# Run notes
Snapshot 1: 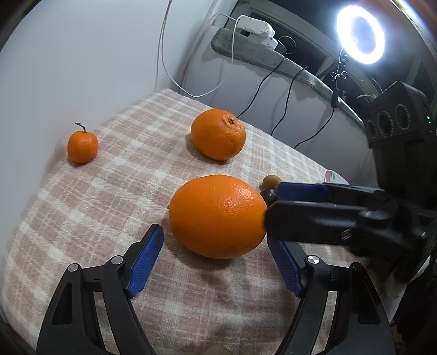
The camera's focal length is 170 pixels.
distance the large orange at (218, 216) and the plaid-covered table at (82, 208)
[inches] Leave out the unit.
4.6

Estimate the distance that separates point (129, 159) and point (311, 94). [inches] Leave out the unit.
20.8

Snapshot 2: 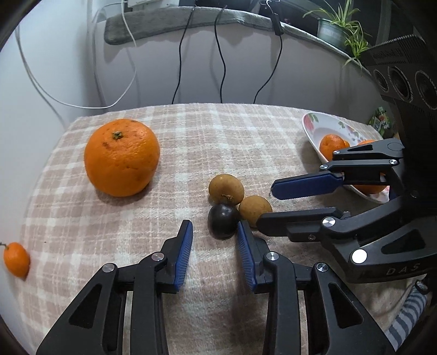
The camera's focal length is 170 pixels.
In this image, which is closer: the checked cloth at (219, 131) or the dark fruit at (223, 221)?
dark fruit

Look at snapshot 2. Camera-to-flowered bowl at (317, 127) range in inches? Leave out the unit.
8.4

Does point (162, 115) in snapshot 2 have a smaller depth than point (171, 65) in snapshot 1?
Yes.

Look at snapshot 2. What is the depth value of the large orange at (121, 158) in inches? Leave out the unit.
4.3

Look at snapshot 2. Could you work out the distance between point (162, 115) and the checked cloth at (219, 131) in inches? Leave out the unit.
3.5

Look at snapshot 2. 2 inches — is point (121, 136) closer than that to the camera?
No.

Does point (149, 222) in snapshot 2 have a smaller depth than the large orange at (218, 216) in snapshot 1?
No.

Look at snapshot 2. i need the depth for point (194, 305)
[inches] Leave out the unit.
3.5

